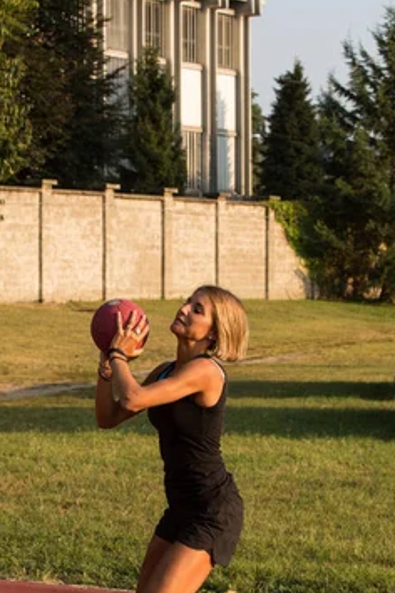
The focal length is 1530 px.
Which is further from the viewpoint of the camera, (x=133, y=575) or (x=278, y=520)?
(x=278, y=520)

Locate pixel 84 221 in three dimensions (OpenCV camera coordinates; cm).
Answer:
(-365, -240, 4933)

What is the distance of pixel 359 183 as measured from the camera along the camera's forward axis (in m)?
61.8

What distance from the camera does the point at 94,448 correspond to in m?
18.8

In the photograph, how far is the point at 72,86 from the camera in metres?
64.6

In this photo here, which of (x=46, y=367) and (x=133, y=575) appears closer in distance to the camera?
(x=133, y=575)

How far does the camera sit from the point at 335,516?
45.3 ft

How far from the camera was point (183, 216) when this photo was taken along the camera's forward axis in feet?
175

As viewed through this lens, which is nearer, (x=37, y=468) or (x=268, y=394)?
(x=37, y=468)

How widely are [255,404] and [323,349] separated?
1784cm

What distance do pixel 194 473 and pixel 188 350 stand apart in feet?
1.81

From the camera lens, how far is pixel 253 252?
56.6m

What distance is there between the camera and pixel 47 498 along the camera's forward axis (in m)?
15.0

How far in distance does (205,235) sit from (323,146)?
41.1ft

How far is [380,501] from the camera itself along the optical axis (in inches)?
573

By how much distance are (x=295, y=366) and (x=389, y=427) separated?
1343 cm

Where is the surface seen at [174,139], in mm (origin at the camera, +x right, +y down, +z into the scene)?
(-1124, -7758, 76000)

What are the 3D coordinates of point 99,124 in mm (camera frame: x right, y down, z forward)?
(-4254, -7445, 66478)

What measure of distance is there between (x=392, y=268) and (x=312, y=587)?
5094 cm

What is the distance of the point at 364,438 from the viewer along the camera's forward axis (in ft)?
64.8

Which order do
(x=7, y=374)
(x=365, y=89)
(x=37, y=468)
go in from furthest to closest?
1. (x=365, y=89)
2. (x=7, y=374)
3. (x=37, y=468)

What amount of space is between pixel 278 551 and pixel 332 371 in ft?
66.5

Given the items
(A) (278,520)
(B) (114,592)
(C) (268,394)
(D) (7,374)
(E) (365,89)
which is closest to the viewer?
(B) (114,592)
